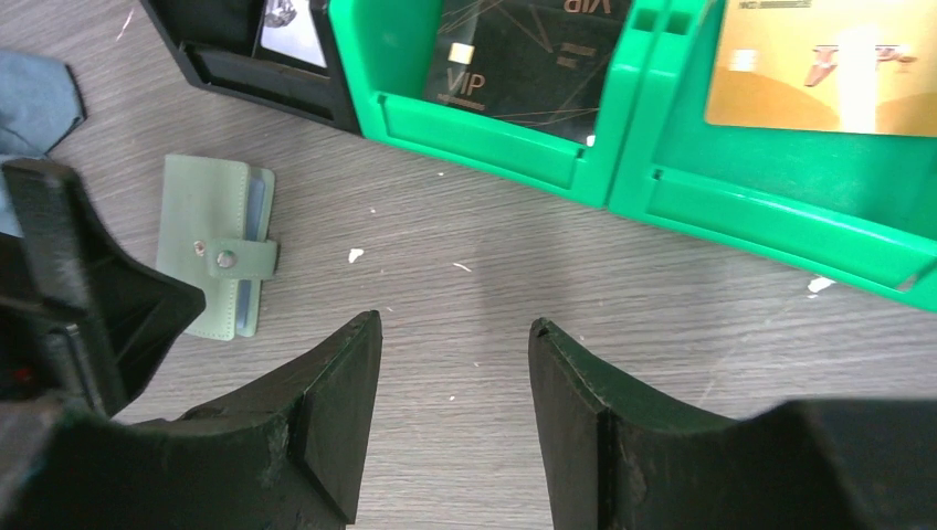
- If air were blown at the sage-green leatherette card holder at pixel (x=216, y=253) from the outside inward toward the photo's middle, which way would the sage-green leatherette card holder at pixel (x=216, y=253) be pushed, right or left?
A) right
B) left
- A
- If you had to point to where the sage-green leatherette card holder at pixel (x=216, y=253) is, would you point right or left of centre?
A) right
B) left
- B
